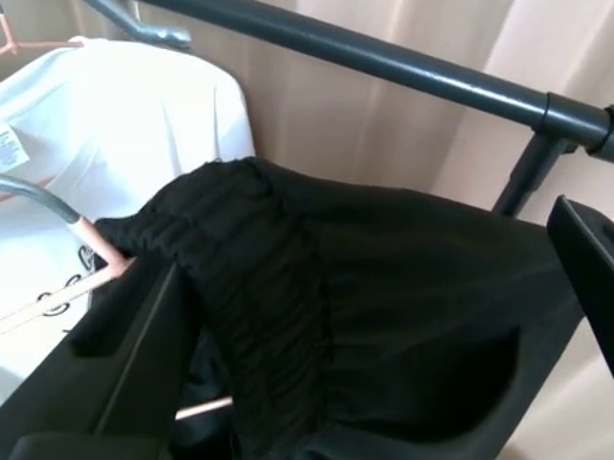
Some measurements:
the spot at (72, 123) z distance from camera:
47.5 cm
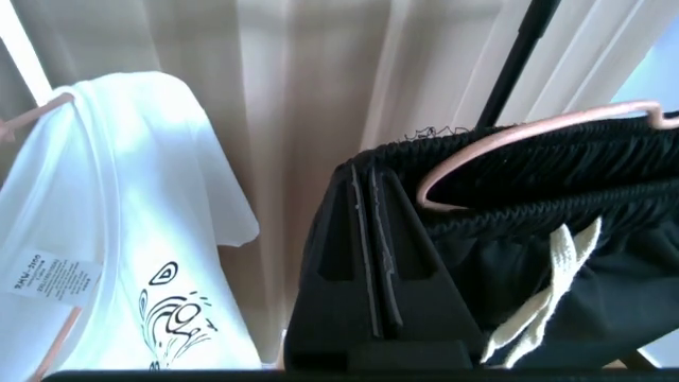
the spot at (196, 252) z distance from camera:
38.0 cm
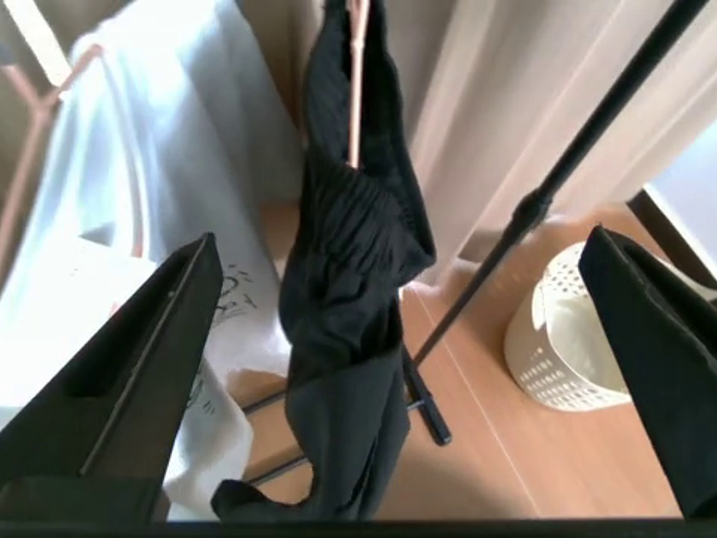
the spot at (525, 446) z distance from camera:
127.6 cm
